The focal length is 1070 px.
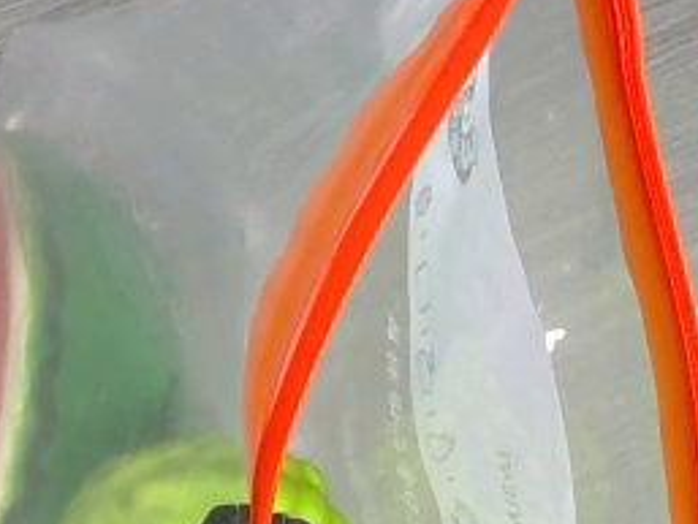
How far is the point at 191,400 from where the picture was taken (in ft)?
1.201

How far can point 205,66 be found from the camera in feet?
1.215

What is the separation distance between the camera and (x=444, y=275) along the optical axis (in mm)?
389

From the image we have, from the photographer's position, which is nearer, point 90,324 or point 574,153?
point 90,324

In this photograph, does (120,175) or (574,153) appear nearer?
(120,175)

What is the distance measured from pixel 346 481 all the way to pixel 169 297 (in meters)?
0.092

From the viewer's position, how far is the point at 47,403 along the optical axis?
13.82 inches

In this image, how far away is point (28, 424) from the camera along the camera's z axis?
348 mm

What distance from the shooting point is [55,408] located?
13.87 inches

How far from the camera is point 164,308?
366 mm

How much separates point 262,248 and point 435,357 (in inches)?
2.90

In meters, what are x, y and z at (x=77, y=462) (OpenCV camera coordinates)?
(-0.093, 0.068, 0.354)

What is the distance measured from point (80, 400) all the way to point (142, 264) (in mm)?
51

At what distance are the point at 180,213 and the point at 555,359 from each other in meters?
0.150

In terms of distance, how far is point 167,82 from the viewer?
0.367m

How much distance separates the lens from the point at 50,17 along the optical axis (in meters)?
0.355

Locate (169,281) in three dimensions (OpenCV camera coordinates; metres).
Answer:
(-0.062, 0.007, 0.367)

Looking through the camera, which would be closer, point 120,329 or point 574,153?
point 120,329

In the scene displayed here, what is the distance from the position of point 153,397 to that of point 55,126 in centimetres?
9.6

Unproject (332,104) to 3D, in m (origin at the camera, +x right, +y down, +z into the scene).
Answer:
(-0.006, -0.054, 0.381)

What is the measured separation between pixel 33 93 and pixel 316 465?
0.159 metres
